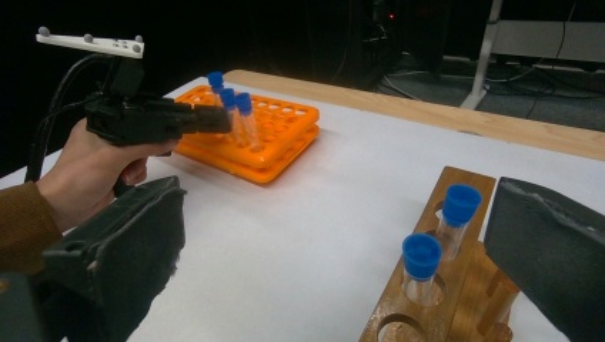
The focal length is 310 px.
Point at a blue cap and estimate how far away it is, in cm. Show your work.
Location: (421, 245)
Edges: (422, 234), (422, 280)
Span in the image = 280 - 234 = 46 px
Physical span ~ 2.0 cm
Depth = focal length * physical span / span in the image = 310 * 2.0 / 46 = 13.5 cm
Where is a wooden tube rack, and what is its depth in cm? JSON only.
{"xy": [401, 321], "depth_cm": 15.6}
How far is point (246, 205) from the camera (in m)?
0.35
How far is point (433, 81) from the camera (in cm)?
186.5
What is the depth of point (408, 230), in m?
0.30
